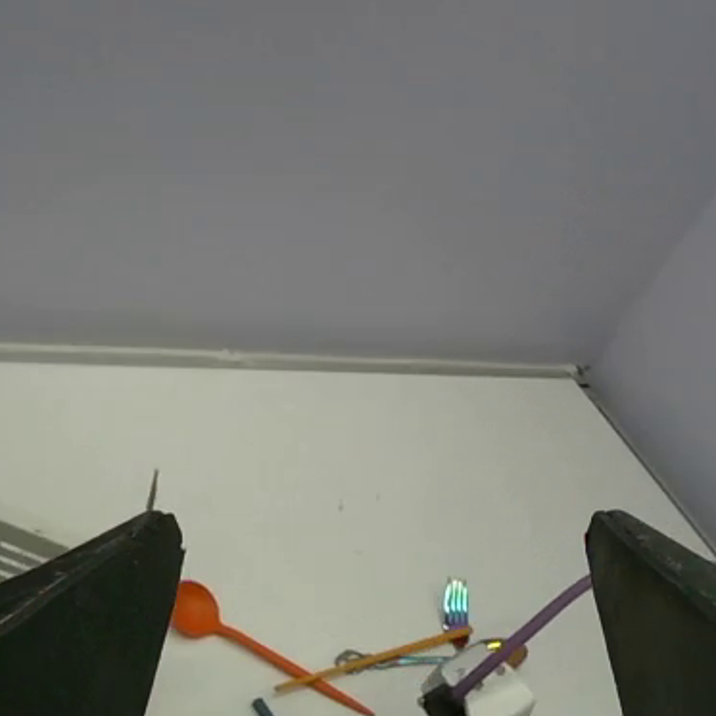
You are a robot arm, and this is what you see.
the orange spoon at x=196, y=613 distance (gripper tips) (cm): 43.4
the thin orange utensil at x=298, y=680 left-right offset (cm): 7.6 left
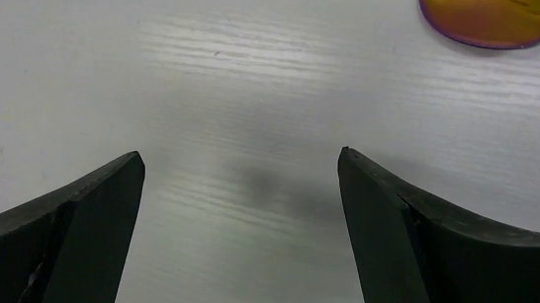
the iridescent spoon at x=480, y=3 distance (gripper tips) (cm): 11.4
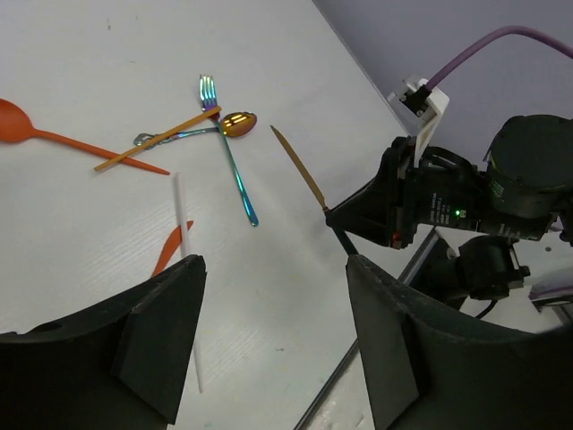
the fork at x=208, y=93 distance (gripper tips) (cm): 38.2
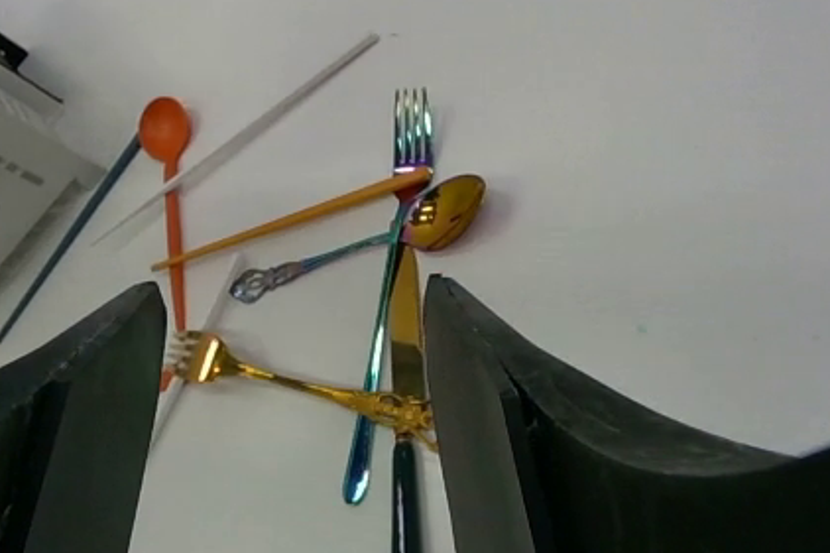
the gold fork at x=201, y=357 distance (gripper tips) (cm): 28.0
